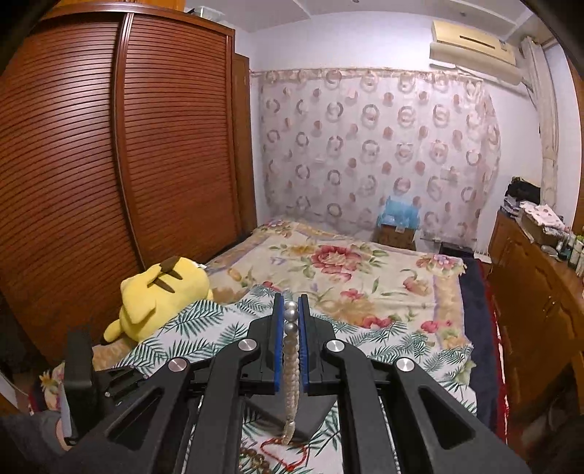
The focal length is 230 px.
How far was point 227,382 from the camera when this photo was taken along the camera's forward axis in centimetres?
6.0

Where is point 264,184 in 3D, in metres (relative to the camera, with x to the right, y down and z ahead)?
(-0.288, -0.667, 2.369)

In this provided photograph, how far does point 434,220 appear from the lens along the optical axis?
1.710 metres

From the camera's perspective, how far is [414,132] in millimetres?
1511

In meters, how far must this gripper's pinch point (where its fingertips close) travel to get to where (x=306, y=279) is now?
0.957

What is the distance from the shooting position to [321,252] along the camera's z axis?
4.268 ft

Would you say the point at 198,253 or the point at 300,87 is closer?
the point at 198,253

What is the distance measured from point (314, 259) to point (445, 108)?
5.488ft

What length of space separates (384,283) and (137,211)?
118.1 centimetres

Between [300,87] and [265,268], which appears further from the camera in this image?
[300,87]

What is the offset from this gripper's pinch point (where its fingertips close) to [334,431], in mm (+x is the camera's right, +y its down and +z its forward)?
(65, 249, 125)

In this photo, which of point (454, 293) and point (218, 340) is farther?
point (454, 293)

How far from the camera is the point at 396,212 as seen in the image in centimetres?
182.7

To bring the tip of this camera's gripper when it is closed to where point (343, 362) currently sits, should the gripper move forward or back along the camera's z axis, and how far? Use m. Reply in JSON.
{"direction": "back", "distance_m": 0.061}

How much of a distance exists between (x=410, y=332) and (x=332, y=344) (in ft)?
2.514

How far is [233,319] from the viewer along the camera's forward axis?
1.592 ft

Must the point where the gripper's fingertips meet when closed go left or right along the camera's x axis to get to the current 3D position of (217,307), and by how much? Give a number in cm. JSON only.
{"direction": "left", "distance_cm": 18.2}

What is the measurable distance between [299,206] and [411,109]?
1462 mm

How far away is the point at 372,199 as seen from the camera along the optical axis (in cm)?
194.5

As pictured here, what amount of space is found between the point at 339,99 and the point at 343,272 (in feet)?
5.056

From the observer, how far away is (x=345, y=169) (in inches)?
75.92

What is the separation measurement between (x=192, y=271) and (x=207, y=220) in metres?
0.484

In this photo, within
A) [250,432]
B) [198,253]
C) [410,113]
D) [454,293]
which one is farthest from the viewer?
[410,113]

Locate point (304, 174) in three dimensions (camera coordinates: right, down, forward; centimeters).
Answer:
(12.9, -70.4, 211.8)

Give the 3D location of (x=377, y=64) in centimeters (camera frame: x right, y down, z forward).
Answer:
(75.2, -157.3, 135.6)

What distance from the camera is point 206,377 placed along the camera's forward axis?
0.064m

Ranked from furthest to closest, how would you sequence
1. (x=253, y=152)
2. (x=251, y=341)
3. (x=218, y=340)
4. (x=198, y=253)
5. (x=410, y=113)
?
1. (x=253, y=152)
2. (x=410, y=113)
3. (x=198, y=253)
4. (x=218, y=340)
5. (x=251, y=341)
